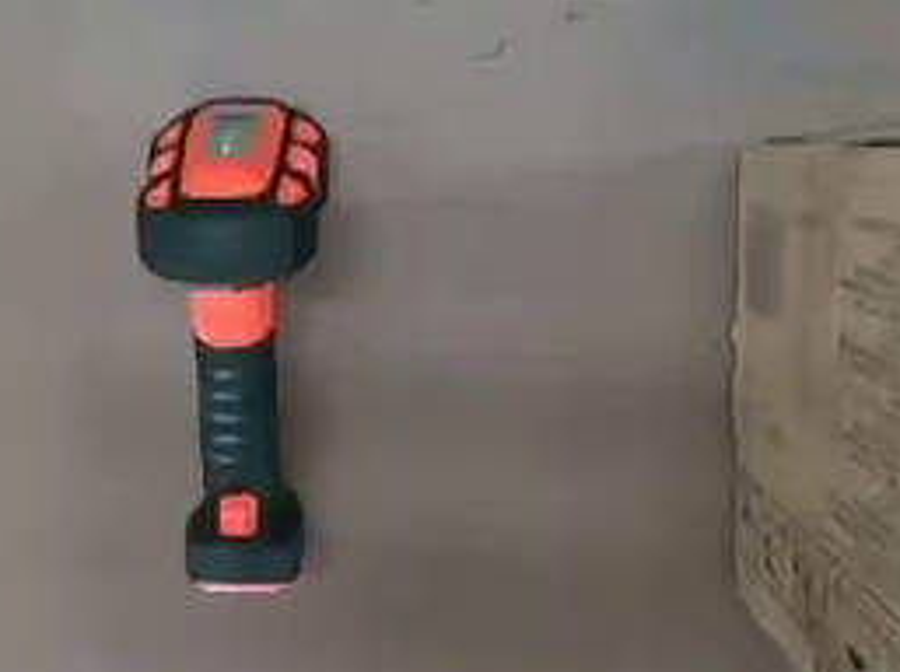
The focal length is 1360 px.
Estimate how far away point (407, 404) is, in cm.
59.9
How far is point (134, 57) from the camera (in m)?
0.58
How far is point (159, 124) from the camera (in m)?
0.58
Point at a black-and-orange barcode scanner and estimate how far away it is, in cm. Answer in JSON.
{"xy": [232, 204], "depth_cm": 49.7}
